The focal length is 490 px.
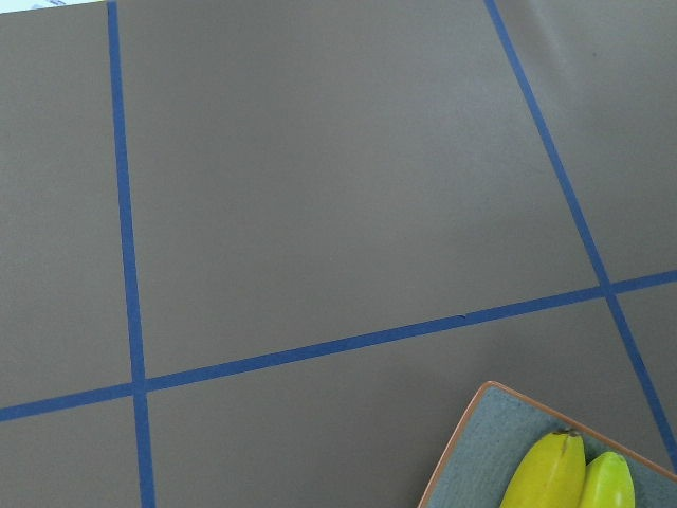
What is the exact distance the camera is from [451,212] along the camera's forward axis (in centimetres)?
45.2

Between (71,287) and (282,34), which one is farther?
(282,34)

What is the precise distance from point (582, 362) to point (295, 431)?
0.24 m

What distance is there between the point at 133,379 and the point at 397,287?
22.6 cm

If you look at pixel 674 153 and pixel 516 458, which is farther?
pixel 674 153

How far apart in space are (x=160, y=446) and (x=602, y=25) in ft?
1.99

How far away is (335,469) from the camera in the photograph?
373 millimetres

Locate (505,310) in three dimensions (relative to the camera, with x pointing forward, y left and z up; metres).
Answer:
(0.423, -0.143, -0.047)

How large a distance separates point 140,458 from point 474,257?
317mm

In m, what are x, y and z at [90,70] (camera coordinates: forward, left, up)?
(0.480, 0.243, 0.182)

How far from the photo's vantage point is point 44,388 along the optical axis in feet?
1.25

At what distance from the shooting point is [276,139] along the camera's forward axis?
46.7 cm

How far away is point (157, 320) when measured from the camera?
15.87 inches

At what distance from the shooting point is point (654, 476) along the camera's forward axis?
0.33 metres

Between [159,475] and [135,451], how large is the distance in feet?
0.08

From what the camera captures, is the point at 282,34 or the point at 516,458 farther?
the point at 282,34

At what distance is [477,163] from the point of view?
1.545ft

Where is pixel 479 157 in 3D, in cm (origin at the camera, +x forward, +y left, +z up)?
(47.3, -13.6, 9.5)

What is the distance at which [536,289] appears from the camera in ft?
1.42

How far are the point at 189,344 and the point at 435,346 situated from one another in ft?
0.66

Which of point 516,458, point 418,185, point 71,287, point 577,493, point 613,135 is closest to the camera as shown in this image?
point 577,493

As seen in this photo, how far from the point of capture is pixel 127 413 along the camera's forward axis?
378 mm

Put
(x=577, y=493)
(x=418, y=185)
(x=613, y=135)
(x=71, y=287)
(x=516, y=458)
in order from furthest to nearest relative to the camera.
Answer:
(x=613, y=135) > (x=418, y=185) > (x=71, y=287) > (x=516, y=458) > (x=577, y=493)
